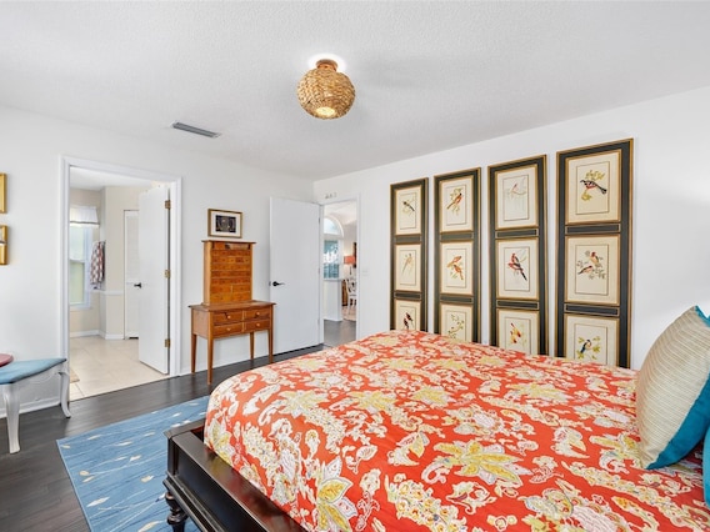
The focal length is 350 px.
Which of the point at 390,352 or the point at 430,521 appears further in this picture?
the point at 390,352

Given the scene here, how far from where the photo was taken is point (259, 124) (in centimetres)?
321

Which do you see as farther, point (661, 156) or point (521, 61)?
point (661, 156)

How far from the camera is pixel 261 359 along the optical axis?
15.1 ft

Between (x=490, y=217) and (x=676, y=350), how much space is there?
2586 millimetres

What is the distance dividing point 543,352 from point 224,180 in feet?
12.9

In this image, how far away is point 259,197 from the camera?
4.68m

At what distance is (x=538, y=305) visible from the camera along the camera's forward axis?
3166 millimetres

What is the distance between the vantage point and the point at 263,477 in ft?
4.22

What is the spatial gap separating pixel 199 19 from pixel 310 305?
3744mm

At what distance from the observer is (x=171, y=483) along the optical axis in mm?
1637

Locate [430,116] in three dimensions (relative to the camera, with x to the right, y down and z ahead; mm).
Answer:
(647, -1263, 2973)

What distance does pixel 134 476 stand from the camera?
2147mm

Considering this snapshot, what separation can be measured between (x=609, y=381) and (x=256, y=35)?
8.36 feet

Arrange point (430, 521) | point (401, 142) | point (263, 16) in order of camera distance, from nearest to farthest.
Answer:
1. point (430, 521)
2. point (263, 16)
3. point (401, 142)

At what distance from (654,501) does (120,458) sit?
2.77m

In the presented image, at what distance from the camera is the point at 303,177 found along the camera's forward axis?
5183 millimetres

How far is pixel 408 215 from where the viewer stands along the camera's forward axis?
4.17 m

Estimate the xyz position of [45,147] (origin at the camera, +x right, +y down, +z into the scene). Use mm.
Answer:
(-2637, -1009, 3153)

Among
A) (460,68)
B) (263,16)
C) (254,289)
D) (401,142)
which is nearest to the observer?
(263,16)

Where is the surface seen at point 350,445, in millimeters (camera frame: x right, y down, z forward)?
(-11, 564, 1115)

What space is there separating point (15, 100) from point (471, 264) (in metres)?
4.11

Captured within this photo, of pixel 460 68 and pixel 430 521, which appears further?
pixel 460 68
